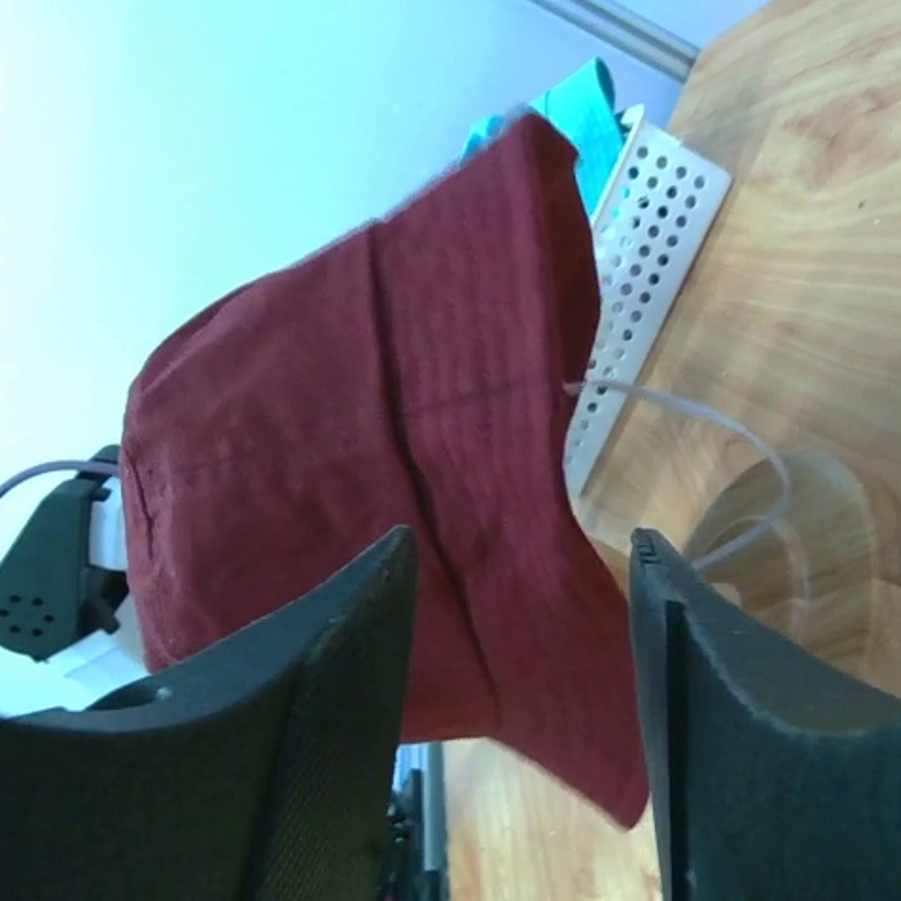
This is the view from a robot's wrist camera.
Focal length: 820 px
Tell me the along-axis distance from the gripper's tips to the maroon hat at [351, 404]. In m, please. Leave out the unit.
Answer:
0.053
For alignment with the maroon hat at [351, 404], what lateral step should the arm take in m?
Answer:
left by 0.045
